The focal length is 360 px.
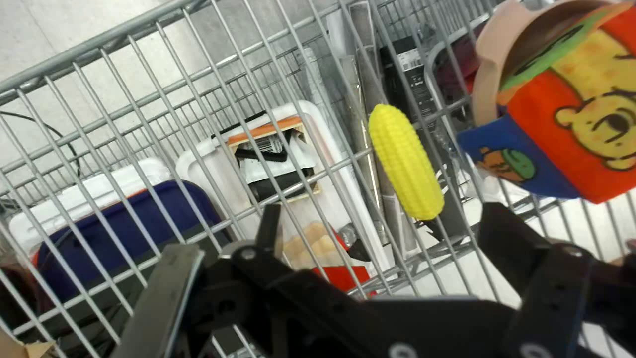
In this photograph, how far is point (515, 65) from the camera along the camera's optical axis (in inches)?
9.04

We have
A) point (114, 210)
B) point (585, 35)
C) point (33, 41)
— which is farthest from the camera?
point (33, 41)

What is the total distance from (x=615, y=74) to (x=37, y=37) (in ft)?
3.576

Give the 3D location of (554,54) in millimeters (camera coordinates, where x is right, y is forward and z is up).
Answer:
(128, 199, 69)

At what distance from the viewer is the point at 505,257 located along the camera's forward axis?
0.141m

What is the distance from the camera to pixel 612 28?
17.4 cm

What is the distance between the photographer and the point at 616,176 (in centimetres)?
19.2

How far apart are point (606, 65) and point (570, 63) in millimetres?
15

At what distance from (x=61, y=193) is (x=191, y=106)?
0.335m

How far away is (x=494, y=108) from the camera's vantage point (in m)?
0.228

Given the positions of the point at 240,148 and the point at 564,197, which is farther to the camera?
the point at 240,148

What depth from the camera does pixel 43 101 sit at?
880mm

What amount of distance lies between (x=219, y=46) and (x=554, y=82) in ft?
2.823

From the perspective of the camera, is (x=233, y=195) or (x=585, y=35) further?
(x=233, y=195)

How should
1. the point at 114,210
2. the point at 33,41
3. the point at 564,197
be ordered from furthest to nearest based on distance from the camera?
the point at 33,41 > the point at 114,210 > the point at 564,197

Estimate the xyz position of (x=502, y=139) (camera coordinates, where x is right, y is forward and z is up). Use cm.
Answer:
(11.6, 23.1, 2.6)

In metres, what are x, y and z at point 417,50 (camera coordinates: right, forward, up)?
(0.193, 0.716, 0.255)

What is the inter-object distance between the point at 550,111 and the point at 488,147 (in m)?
0.055

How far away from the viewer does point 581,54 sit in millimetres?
183

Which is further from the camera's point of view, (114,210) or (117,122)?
(117,122)

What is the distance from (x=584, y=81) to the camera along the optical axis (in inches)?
7.31

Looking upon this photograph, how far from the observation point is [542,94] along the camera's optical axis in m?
0.197
